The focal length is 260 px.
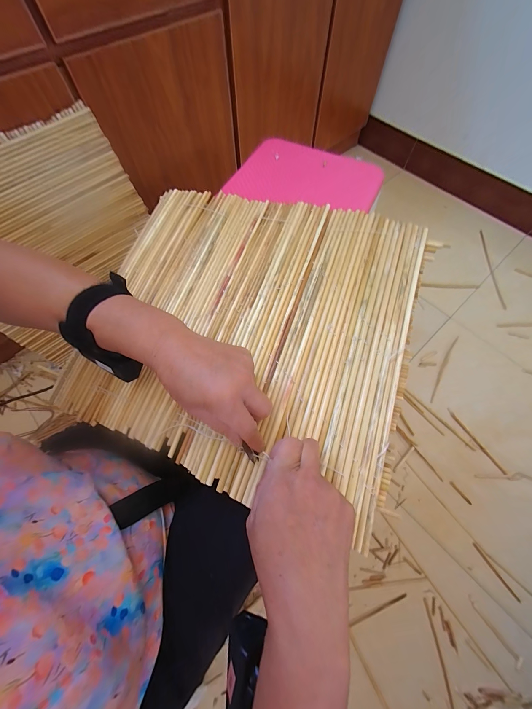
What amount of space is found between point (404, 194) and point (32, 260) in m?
1.37

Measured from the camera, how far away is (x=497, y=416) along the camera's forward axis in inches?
29.31

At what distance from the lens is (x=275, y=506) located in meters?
0.19

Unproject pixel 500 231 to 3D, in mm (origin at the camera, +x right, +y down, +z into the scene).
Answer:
(925, -486, 1027)

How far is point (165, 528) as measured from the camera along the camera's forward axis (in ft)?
1.03

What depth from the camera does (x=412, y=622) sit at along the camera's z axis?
0.55 meters

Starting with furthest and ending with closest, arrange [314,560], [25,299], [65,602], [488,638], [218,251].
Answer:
[488,638] > [218,251] > [25,299] > [65,602] > [314,560]

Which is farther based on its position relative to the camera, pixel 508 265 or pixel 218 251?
pixel 508 265

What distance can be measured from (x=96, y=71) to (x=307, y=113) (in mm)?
751

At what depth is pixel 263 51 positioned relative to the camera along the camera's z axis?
2.524 feet

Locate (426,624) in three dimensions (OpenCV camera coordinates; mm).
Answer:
(342, 573, 552)

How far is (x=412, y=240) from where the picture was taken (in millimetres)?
362

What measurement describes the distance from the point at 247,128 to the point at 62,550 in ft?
4.11

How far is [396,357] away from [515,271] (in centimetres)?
106.9

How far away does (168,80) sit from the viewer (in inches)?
22.19

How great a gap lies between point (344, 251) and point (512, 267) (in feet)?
3.36

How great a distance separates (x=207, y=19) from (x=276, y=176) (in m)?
0.36

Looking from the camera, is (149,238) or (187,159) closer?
(149,238)

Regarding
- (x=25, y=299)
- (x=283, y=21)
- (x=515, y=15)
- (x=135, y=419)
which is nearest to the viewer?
(x=25, y=299)

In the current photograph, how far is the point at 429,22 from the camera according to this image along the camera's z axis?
0.97 m

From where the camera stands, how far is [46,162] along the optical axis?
1.647 ft

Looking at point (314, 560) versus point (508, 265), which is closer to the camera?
point (314, 560)

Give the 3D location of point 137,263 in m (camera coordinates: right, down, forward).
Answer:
(-0.199, -0.142, 0.403)
